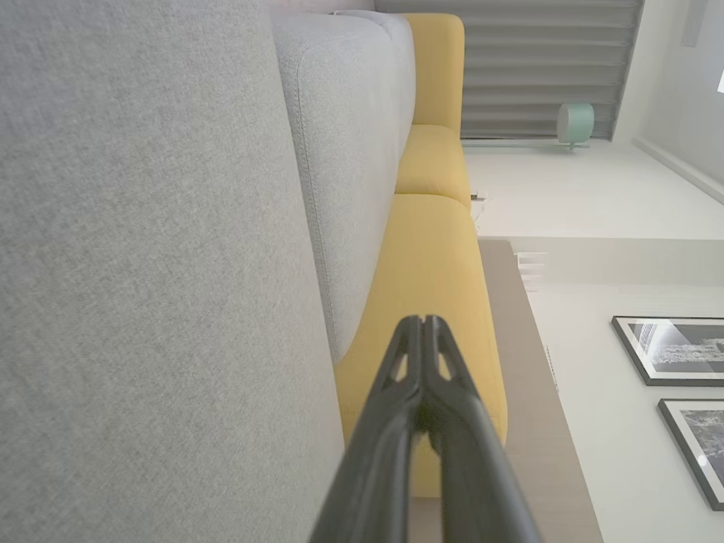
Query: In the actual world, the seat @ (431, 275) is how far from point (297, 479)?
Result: 841 mm
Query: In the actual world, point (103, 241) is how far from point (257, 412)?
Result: 164 mm
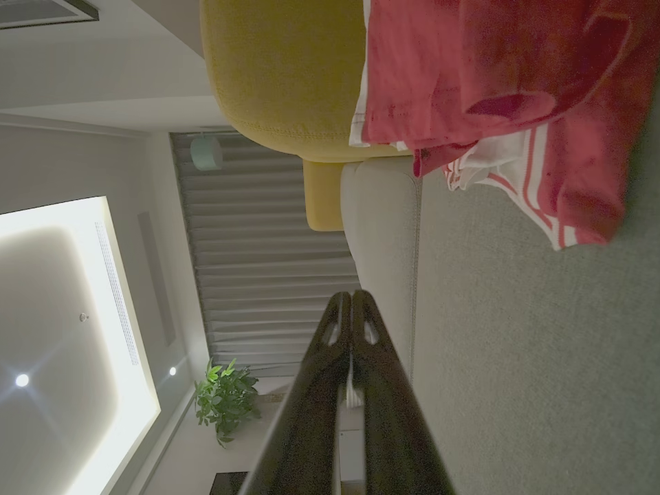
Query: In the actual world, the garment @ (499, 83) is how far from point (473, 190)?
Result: 158 mm
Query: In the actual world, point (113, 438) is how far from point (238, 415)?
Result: 1092 mm
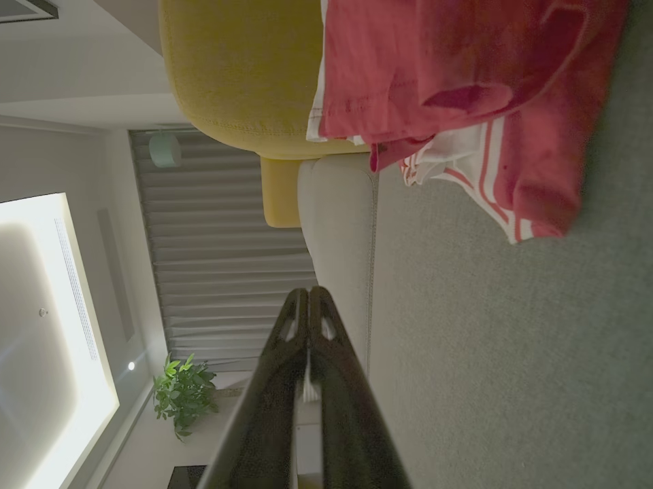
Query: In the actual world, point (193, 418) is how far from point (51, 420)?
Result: 1323 mm
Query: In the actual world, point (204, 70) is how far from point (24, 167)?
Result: 2866 mm
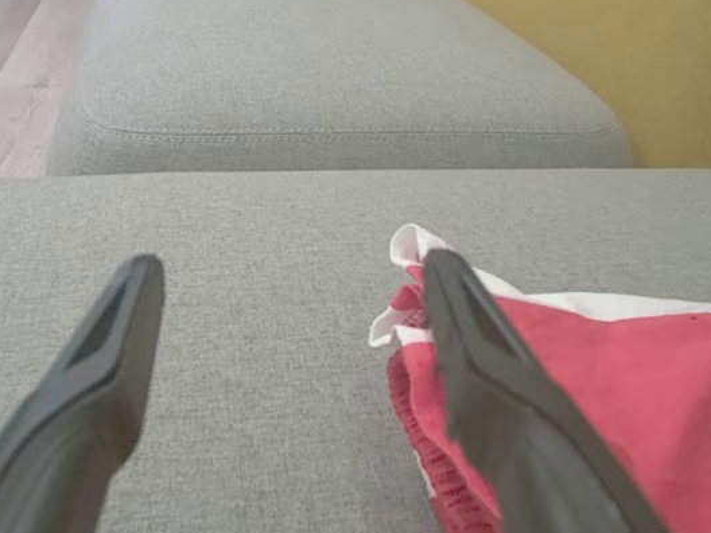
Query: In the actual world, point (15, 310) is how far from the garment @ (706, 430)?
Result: 254 mm
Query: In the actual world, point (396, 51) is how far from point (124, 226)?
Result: 417 mm
